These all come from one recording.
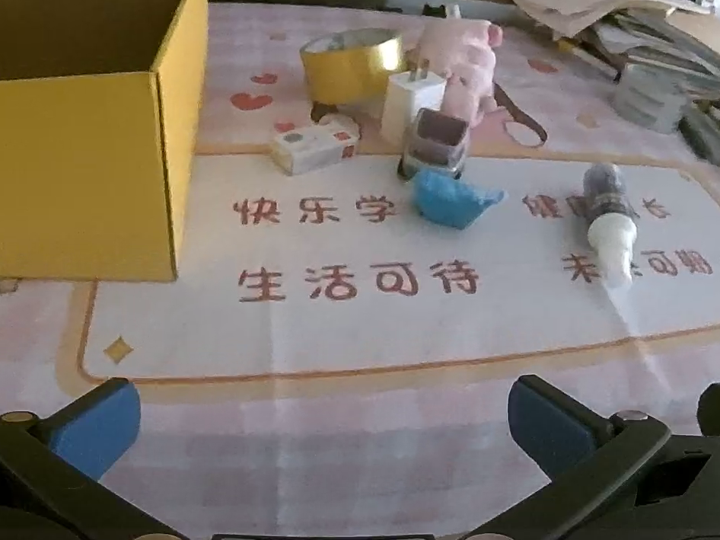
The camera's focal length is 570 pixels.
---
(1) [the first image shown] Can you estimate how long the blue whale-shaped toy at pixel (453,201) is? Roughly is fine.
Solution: close to 5 cm
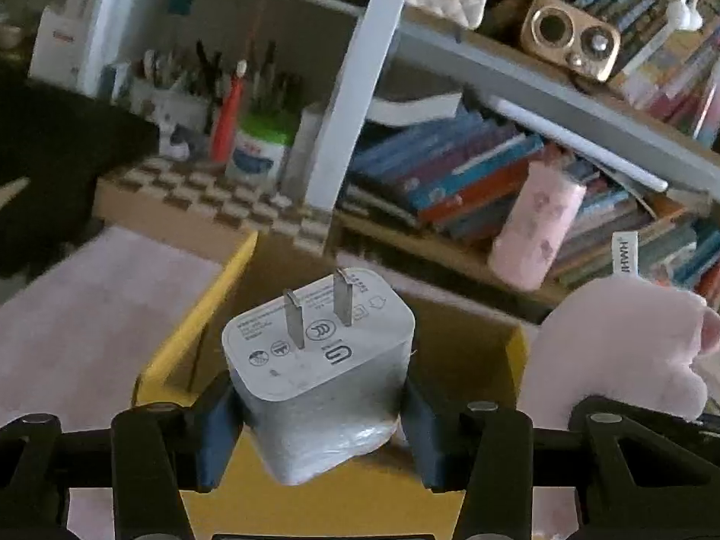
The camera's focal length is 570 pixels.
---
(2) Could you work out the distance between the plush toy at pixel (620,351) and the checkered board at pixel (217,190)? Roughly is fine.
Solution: Around 57 cm.
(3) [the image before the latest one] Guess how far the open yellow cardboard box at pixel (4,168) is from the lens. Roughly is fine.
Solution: The depth is 23 cm.
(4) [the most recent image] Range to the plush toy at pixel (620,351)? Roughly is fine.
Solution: The depth is 17 cm.
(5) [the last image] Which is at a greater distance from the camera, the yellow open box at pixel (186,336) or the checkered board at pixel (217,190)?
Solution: The checkered board is more distant.
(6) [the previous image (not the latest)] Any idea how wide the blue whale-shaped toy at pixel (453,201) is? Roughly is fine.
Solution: Just about 3 cm.
